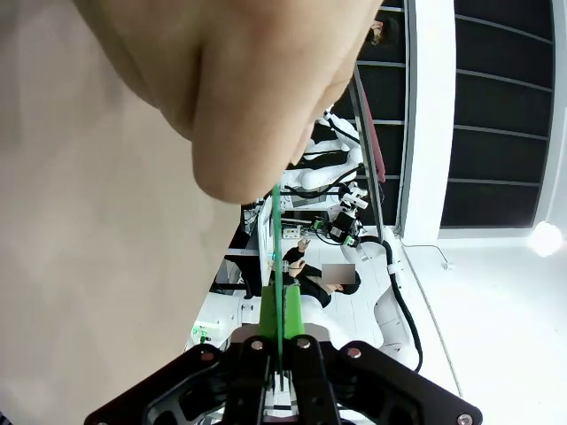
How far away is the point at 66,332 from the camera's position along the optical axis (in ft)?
0.760

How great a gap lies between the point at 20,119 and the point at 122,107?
162mm

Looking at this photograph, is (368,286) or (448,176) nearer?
(368,286)

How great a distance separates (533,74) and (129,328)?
5914 millimetres

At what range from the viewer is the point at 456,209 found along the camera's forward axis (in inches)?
191.38

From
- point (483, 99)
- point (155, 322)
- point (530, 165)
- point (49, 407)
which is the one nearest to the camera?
point (49, 407)

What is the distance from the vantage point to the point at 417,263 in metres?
4.434

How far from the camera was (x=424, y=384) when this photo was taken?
0.089 meters

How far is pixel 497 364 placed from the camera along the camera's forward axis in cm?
263.4

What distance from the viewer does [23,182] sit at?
19.0cm

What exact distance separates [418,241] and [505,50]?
343.0 centimetres

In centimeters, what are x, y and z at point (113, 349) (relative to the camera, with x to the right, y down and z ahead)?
(-19.1, 14.9, 30.7)

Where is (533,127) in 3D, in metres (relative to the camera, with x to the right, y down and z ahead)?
(4.215, -1.504, 4.066)

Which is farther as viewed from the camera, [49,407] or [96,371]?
[96,371]

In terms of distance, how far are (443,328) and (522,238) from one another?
9.889 feet

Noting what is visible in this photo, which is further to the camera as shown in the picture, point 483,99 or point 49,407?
point 483,99

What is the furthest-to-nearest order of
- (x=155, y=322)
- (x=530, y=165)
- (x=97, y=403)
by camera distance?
(x=530, y=165), (x=155, y=322), (x=97, y=403)

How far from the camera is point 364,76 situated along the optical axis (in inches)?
165.14

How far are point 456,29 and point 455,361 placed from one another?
4.340m

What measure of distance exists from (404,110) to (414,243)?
2120 millimetres

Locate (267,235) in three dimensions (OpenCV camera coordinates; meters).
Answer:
(-0.100, 0.124, 2.127)

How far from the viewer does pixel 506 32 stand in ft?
11.275

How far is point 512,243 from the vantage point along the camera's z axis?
15.157 ft
